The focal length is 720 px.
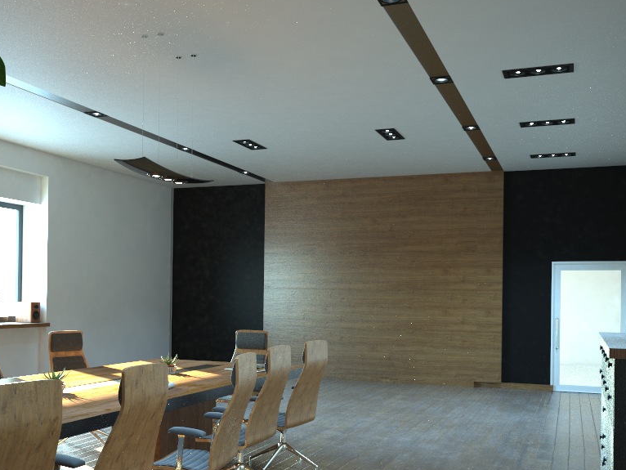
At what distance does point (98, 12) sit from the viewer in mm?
5836

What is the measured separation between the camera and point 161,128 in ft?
31.9

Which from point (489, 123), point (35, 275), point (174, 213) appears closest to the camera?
point (489, 123)

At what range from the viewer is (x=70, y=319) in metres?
11.7

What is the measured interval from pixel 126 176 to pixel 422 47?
8097 mm

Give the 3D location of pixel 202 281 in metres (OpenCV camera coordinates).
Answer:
(-2.23, 0.94, 14.46)

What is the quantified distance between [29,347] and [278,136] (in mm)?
5050

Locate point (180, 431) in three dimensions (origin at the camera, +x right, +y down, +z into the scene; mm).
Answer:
(-798, 1177, 4248)

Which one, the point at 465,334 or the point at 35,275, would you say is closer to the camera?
the point at 35,275

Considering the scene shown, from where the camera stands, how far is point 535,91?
26.1 ft

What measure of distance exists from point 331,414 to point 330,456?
8.34ft

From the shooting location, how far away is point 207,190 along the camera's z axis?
47.9ft

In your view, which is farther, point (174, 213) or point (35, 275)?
point (174, 213)

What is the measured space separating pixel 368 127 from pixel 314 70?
7.89 ft

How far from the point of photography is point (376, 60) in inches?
273

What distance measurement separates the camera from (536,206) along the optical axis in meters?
12.4

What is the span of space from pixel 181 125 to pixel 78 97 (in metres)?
1.58

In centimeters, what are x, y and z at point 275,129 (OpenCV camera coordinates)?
(-49, -138, 971)

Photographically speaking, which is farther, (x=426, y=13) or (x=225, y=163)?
(x=225, y=163)

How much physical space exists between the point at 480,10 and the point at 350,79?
1.99m

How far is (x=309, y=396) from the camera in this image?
245 inches

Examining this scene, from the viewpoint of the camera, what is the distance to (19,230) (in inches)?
448

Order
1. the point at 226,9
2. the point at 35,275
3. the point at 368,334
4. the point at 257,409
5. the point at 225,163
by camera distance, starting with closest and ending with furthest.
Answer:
the point at 257,409 → the point at 226,9 → the point at 35,275 → the point at 225,163 → the point at 368,334
